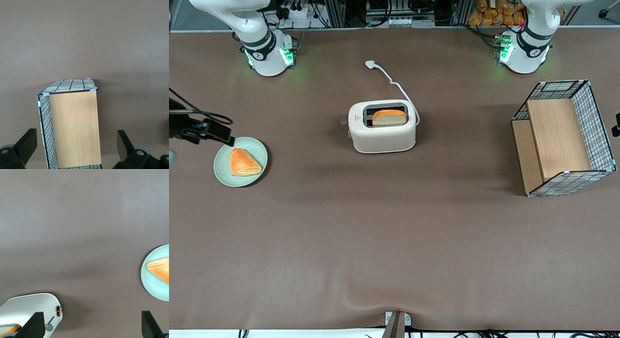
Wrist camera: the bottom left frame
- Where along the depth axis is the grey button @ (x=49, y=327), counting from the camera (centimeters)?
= 51
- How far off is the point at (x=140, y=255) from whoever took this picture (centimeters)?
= 54
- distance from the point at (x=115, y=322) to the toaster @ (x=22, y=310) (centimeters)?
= 33
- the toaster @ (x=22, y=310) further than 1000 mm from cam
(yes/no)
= no
